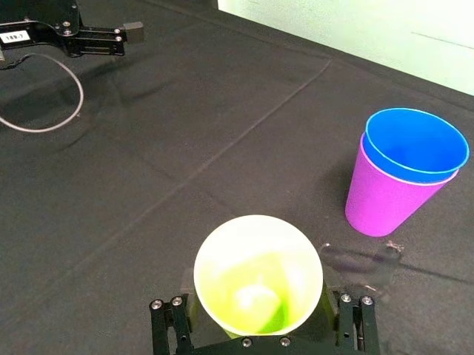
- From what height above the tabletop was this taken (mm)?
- 222 millimeters
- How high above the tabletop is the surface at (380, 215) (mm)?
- 37 millimeters
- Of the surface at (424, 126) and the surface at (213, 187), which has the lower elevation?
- the surface at (213, 187)
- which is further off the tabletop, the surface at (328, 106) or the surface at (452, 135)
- the surface at (452, 135)
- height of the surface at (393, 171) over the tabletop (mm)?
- 87 millimeters
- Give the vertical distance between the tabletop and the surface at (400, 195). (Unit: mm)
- 67 millimeters
